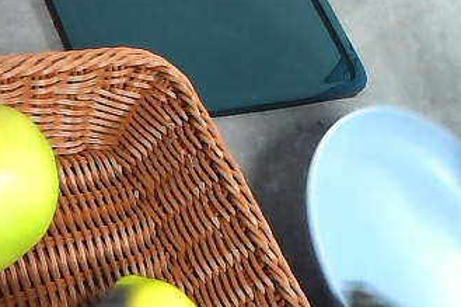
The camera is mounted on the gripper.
Q1. Suppose the image is mirrored across its horizontal midline. Is the basket seen at [156, 202] then left or right of centre?
A1. left

Q2. To slip past the basket seen at [156, 202] without contact, should the gripper travel along the left or right part of the frame?
A2. right

